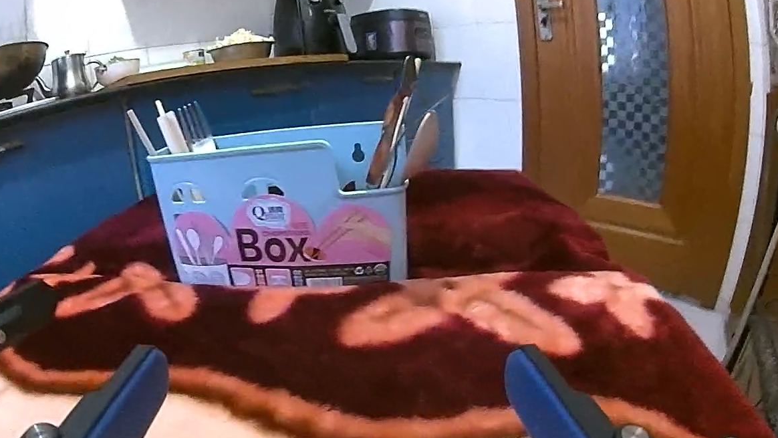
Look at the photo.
**how wide the light blue utensil holder seen at [309, 163] is? Use millimetres.**
123 millimetres

**Camera-to-light blue utensil holder seen at [309, 163] range? Use millimetres.**
264 millimetres

